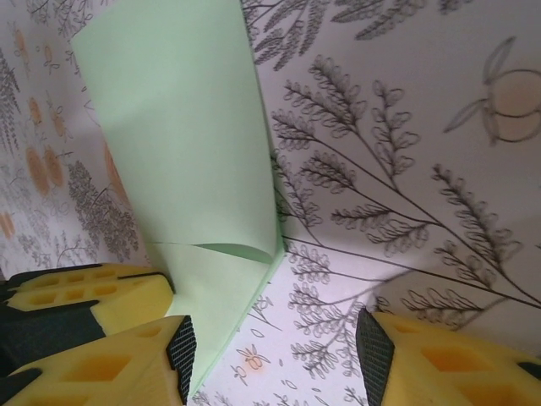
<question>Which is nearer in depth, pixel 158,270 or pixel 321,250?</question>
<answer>pixel 321,250</answer>
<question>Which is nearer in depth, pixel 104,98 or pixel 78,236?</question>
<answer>pixel 104,98</answer>
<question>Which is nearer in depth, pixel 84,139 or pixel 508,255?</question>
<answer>pixel 508,255</answer>
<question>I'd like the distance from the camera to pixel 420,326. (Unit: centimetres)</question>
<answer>7.8</answer>
